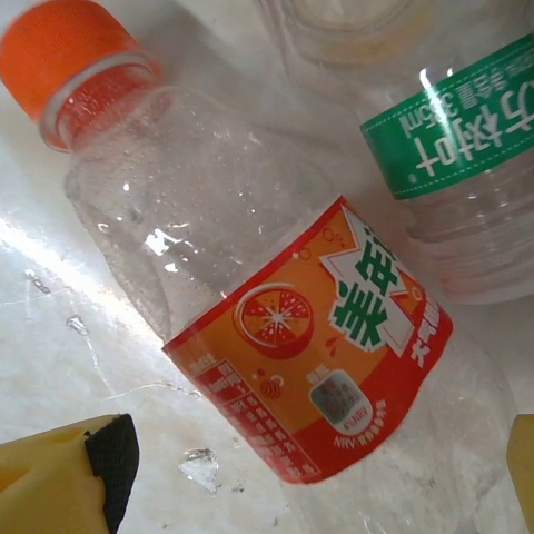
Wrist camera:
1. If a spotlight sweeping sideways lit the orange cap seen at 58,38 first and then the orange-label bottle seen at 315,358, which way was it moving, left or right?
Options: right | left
right
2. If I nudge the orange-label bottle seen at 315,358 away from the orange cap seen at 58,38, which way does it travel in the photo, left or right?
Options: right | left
right
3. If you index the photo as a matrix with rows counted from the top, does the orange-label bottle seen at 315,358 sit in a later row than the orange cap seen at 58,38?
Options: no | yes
yes
